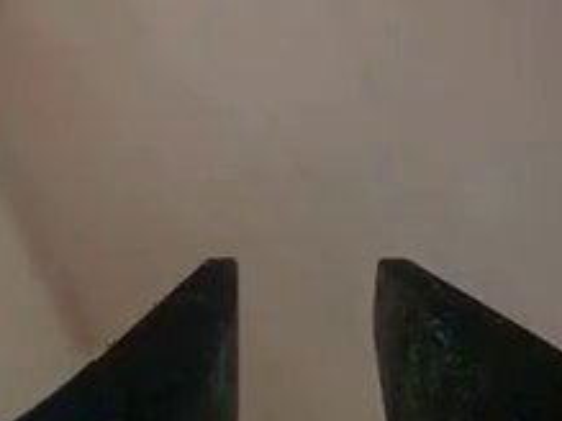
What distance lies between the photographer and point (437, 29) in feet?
0.520

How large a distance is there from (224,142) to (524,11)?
6.3cm

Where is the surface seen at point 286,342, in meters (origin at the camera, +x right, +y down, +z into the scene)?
(0.001, 0.024, 0.156)

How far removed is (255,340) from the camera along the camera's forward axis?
0.510 ft

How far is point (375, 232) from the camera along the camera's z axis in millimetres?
157

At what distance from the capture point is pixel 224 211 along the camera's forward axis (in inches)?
6.15

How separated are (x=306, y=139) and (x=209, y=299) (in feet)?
0.229

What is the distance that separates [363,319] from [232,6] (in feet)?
0.210

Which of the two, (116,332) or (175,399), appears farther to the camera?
(116,332)

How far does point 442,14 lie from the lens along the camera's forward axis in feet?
0.520

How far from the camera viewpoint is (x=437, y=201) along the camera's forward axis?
15.7cm

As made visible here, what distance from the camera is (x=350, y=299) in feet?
0.513

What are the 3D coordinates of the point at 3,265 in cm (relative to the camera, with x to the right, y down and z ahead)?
(-5.2, 1.0, 15.5)

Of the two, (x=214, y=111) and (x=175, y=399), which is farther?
(x=214, y=111)

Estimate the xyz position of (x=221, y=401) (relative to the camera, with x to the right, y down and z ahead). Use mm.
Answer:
(-6, 19, 86)

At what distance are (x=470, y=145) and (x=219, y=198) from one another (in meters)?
0.048

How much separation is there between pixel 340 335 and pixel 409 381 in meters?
0.064

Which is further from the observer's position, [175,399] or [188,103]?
[188,103]

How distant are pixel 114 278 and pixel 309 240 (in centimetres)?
3.7

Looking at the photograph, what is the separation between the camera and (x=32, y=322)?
0.154 meters

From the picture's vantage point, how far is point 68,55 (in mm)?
156
